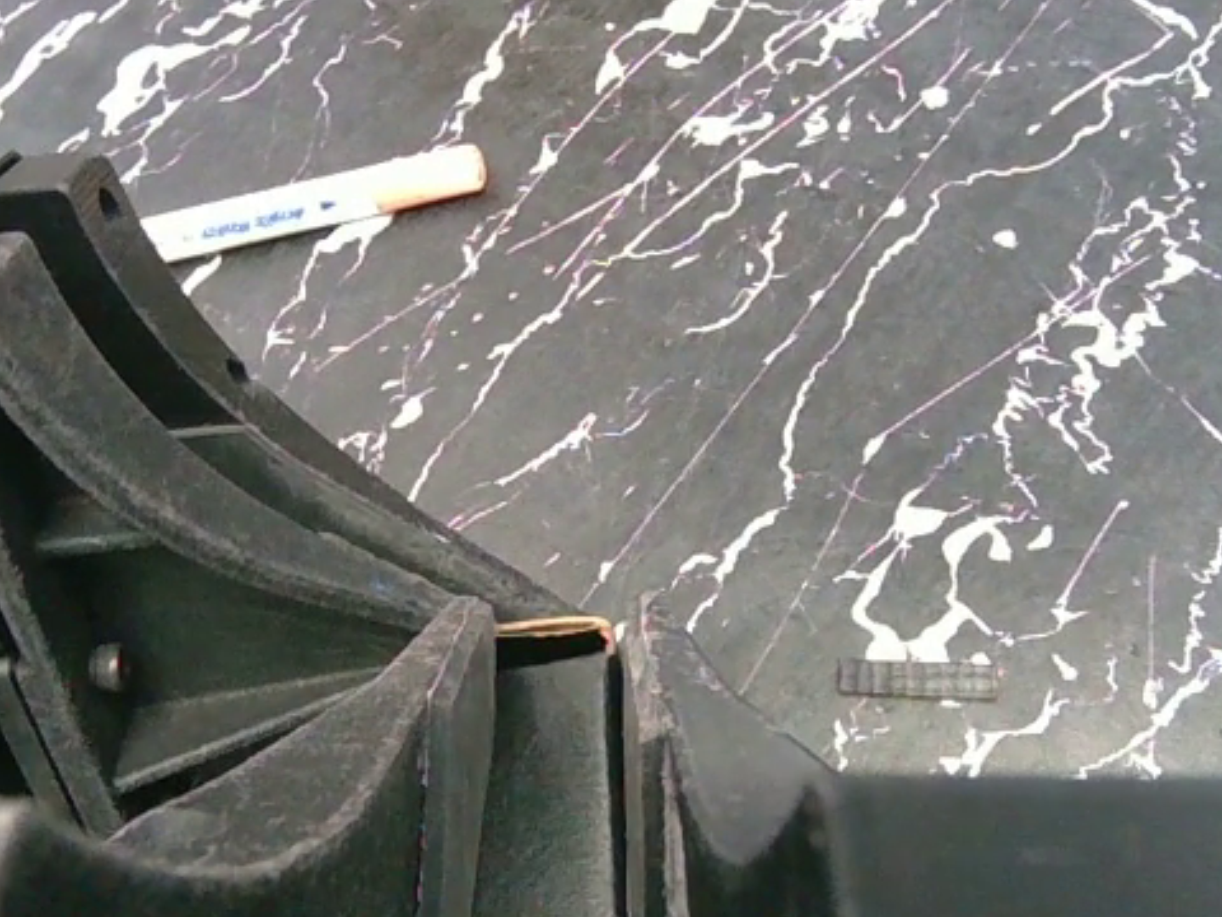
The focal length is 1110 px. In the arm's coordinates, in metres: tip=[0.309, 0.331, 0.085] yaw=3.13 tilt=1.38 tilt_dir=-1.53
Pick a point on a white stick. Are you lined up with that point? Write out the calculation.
White stick: pixel (434, 177)
Spot straight below the gripper: (570, 644)
Error right in the picture ≈ -0.057 m
Error up in the picture ≈ 0.164 m
Picture right, in the arm's axes = (cos(yaw), sin(yaw)) = (cos(3.13), sin(3.13)) = (-1.000, 0.012)
Picture up, in the arm's axes = (-sin(yaw), cos(yaw)) = (-0.012, -1.000)
Move = error right * picture right + error up * picture up = -0.057 * (-1.000, 0.012) + 0.164 * (-0.012, -1.000) = (0.055, -0.165) m
Target = tip + move = (0.309, 0.331) + (0.055, -0.165) = (0.364, 0.166) m
Length of the move = sqrt(0.055^2 + (-0.165)^2) = 0.174 m
Lined up (within 0.02 m)? 0.174 >= 0.02, so no
